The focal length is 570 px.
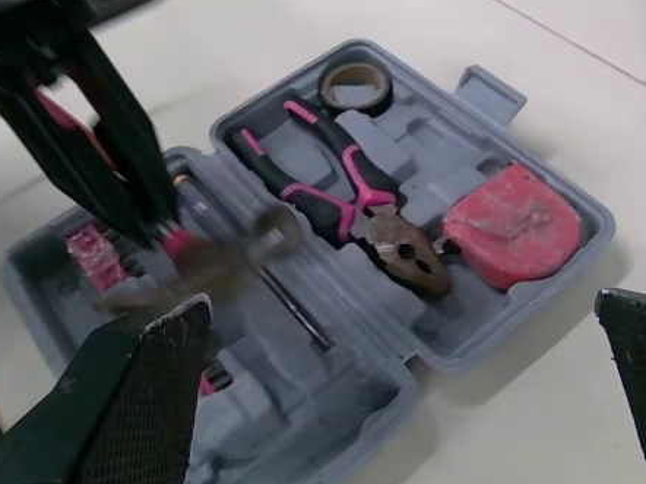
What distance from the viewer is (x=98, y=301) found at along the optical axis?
28.5 cm

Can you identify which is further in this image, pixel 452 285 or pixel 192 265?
pixel 452 285

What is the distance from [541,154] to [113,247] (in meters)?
0.23

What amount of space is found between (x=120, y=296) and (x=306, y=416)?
111 millimetres

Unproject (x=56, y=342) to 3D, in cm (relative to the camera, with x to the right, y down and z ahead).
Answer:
(-12.6, 4.8, 27.2)

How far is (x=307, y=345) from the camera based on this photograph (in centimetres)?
25.5

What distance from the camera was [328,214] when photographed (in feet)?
0.95

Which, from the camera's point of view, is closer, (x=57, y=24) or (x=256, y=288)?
(x=57, y=24)

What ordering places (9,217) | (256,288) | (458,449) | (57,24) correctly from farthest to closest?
(9,217) → (256,288) → (458,449) → (57,24)

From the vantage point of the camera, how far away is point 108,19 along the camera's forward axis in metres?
0.21

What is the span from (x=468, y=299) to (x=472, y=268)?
0.02m

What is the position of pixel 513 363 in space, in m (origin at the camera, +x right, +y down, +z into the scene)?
(0.084, 0.053, 0.244)

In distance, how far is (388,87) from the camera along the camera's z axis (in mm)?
340

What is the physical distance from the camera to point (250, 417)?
0.783 ft

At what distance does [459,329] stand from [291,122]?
0.533 ft

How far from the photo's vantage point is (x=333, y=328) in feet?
0.84

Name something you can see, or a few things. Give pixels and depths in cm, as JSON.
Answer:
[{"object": "red tape measure", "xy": [516, 224], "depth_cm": 26.6}, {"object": "tape roll", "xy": [357, 87], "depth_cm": 35.3}, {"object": "thin screwdriver", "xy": [295, 301], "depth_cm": 26.8}, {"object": "pink-handled pliers", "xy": [323, 214], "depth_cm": 29.2}]

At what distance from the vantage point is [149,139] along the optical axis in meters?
0.21
